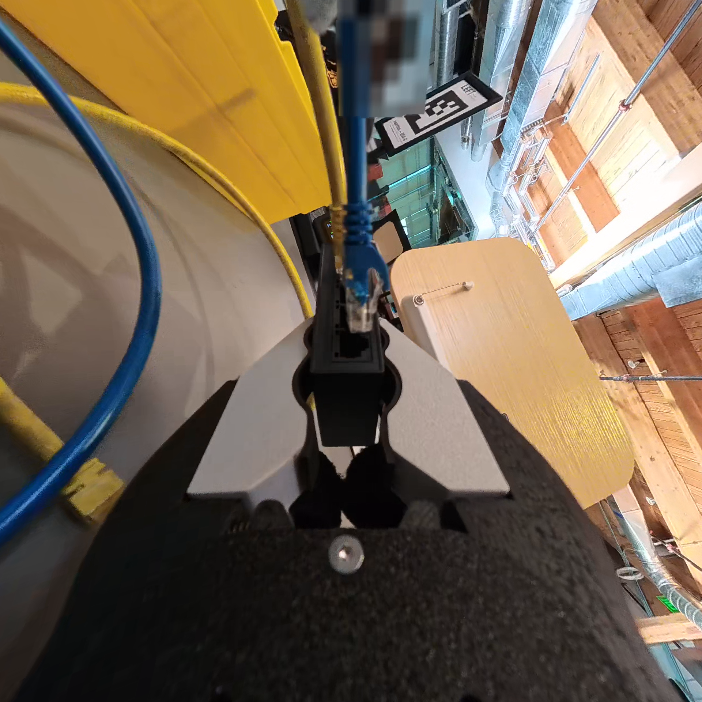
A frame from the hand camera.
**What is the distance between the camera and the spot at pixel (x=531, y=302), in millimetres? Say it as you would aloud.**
Three hundred eighty-nine millimetres

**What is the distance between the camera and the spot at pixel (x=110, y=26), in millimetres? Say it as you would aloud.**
One hundred forty-one millimetres

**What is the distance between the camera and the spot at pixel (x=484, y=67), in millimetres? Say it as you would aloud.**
Three thousand six hundred sixty-three millimetres

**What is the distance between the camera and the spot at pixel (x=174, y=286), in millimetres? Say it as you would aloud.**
One hundred seventy millimetres

